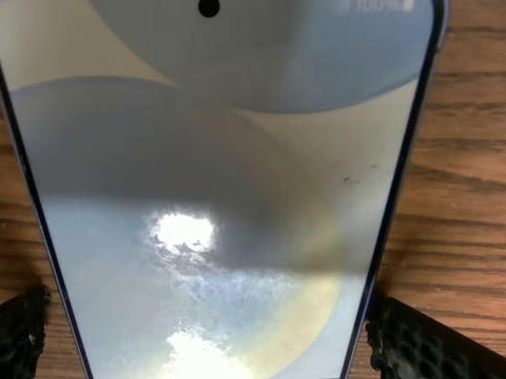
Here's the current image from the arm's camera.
* **fingertip-to-phone seen at (214, 115) distance:** 2.2 inches
